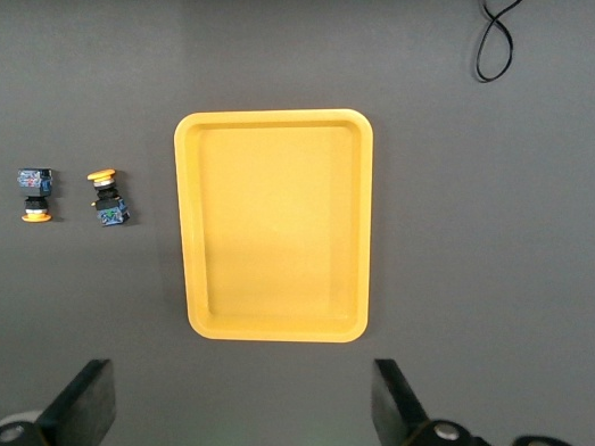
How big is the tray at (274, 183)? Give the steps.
Actual size ≈ 33.1 cm
Edges: (274, 112), (274, 339)
Size in pixels = 339 - 112 = 227 px
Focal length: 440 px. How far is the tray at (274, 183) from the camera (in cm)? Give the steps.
Depth = focal length × actual size / size in pixels = 440 × 33.1 / 227 = 64.2 cm
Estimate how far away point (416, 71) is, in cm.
57.0
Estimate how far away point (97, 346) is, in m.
0.726
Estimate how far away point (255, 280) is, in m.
0.664
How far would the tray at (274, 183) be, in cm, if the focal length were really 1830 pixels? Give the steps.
Depth = focal length × actual size / size in pixels = 1830 × 33.1 / 227 = 266.8 cm
